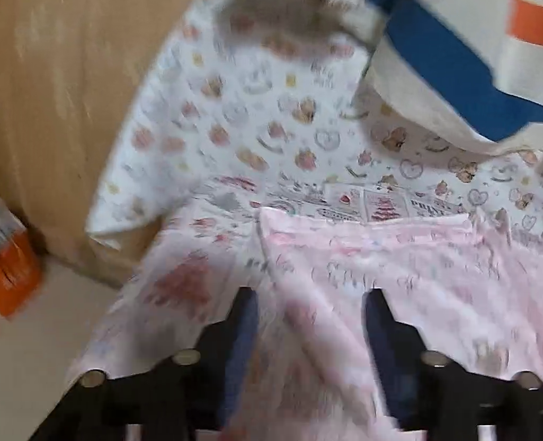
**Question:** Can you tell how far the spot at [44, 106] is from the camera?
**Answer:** 669mm

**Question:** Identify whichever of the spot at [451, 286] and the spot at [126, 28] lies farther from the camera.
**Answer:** the spot at [126, 28]

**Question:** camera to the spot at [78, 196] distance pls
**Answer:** 828mm

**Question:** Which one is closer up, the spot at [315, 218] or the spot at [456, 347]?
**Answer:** the spot at [456, 347]

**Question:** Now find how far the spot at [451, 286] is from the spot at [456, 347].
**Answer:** 74mm

